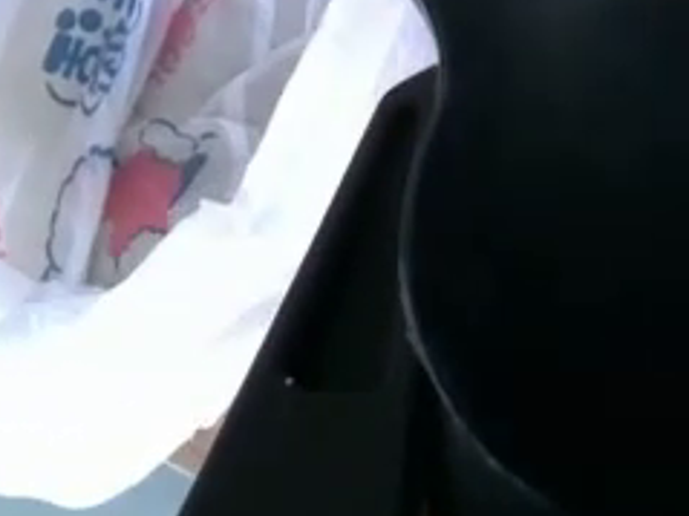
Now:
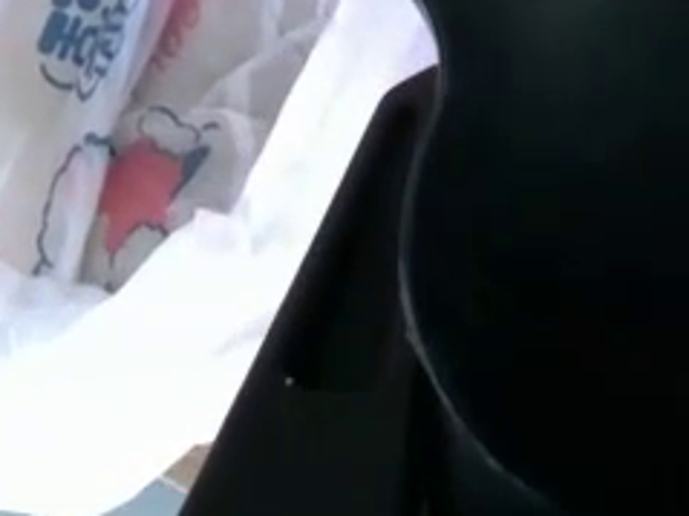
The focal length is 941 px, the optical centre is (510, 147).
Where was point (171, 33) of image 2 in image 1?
[169, 50]
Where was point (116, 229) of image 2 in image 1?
[120, 234]
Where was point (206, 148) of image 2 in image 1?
[203, 156]
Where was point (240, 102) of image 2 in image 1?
[236, 112]
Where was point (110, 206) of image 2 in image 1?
[114, 213]
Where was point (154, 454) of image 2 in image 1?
[161, 437]
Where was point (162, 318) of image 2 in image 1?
[171, 298]
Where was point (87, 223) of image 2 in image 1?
[93, 230]
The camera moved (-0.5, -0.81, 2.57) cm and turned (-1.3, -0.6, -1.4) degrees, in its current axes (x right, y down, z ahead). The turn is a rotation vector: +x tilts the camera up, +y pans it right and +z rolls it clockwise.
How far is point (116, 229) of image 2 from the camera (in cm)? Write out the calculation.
In image 1: (120, 234)
Lens distortion: small
With the camera's turn undone = (120, 234) rotated by (1.3, 0.6, 1.4) degrees = (130, 203)
Parallax in y = 203 - 229 = -26 px
Pixels from centre = 203 - 147 = 56 px
Depth = (focal length * move down - pixels from centre * move ahead) / parallax = (941 * (-0.81) - 56 * 2.57) / (-26) = (-762.21 - 143.92) / (-26) = -906.13 / (-26) = 34.9 cm
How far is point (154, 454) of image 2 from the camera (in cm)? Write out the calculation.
In image 1: (161, 437)
Lens distortion: small
With the camera's turn undone = (161, 437) rotated by (1.3, 0.6, 1.4) degrees = (168, 404)
Parallax in y = 404 - 454 = -50 px
Pixels from centre = 404 - 147 = 257 px
Depth = (focal length * move down - pixels from centre * move ahead) / parallax = (941 * (-0.81) - 257 * 2.57) / (-50) = (-762.21 - 660.49) / (-50) = -1422.7 / (-50) = 28.5 cm
